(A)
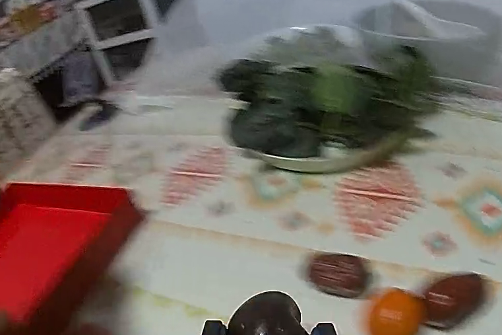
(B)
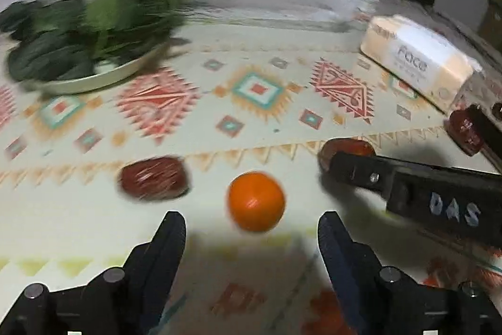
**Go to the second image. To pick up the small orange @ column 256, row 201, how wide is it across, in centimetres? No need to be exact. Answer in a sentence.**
My estimate is 3 cm.

